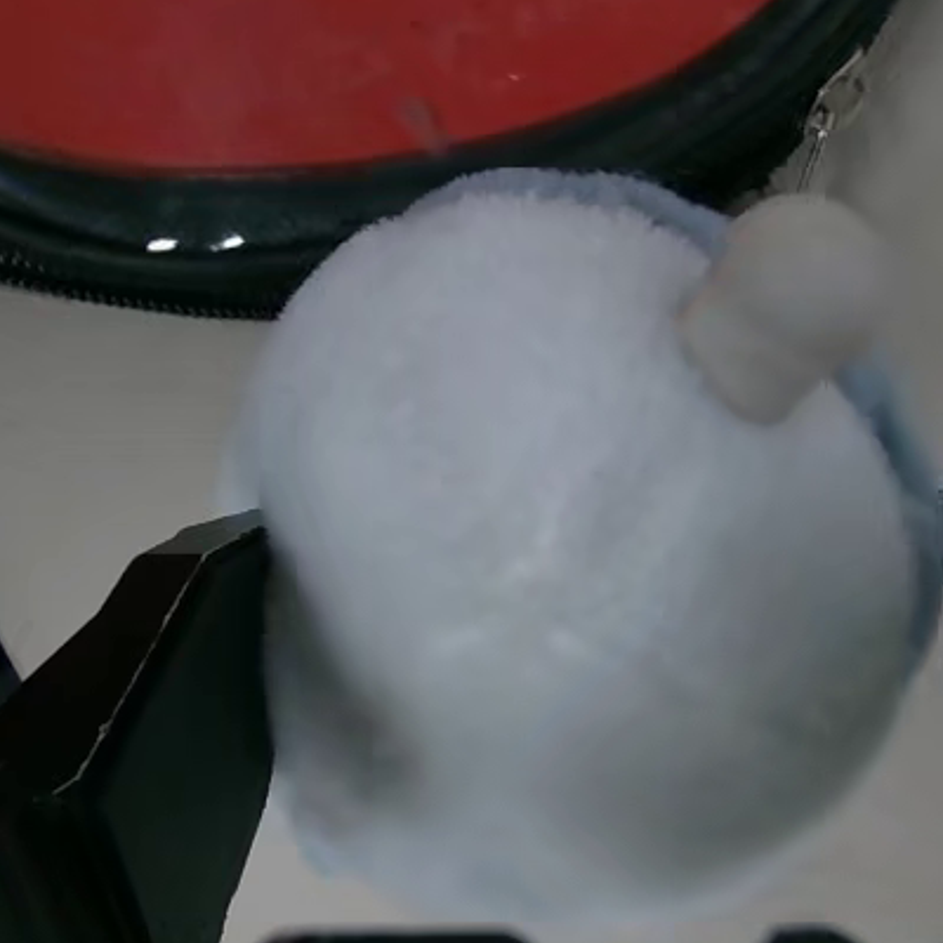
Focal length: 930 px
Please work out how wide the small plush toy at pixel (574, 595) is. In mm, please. I'd put it at 66 mm.
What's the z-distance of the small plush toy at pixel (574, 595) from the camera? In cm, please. It's 7.2 cm away.
